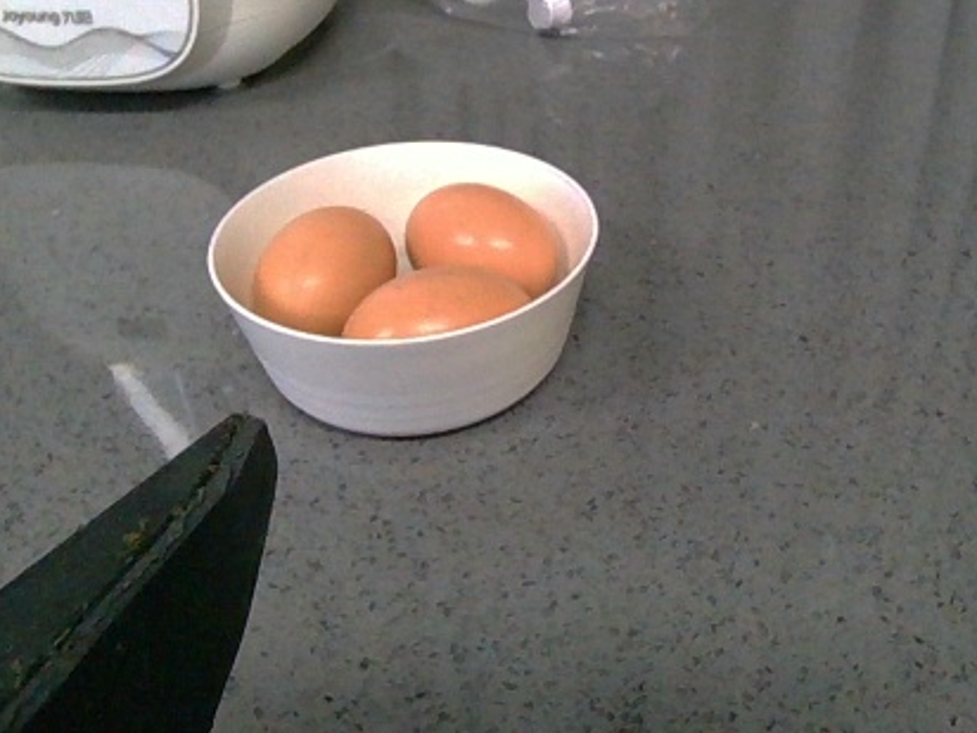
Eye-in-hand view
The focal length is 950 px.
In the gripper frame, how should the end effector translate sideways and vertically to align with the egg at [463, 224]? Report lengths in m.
0.041 m left and 0.082 m down
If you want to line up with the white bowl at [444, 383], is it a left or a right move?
left
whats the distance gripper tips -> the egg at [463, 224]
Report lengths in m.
0.212 m
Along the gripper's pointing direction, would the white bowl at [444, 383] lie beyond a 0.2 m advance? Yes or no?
no
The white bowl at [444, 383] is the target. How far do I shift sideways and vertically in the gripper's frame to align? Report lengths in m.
0.041 m left and 0.095 m down
